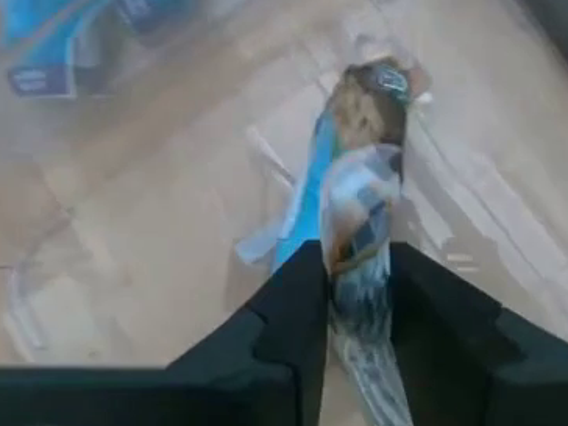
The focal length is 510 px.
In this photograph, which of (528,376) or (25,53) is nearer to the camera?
(528,376)

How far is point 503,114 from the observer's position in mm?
183

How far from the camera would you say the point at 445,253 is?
18.6 cm

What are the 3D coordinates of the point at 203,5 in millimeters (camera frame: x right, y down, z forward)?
(-32, -83, 200)

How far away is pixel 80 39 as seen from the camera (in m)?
0.196

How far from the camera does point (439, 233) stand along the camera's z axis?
0.186 metres

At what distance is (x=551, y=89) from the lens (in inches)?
7.13

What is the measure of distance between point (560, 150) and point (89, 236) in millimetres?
184

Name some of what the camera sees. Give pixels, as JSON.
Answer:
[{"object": "blue-and-silver wrapped bar", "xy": [358, 233]}]

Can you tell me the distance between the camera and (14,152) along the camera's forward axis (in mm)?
209

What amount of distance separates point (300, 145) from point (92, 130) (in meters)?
0.084

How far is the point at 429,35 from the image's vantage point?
18.7 cm

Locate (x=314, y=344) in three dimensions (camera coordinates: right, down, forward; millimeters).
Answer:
(5, 22, 86)

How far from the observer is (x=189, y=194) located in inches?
7.85

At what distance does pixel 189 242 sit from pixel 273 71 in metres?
0.074

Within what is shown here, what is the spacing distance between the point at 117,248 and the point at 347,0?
13.2 cm

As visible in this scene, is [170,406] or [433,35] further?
[433,35]
